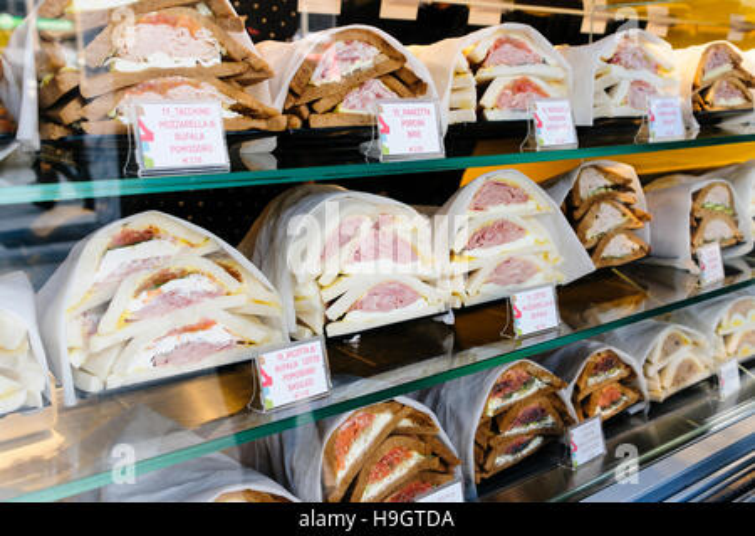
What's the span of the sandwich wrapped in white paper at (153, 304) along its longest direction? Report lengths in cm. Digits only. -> 18.7
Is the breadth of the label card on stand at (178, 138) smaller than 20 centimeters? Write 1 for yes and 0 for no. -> 1
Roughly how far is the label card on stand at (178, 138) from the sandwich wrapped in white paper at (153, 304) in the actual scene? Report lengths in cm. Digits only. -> 14.6
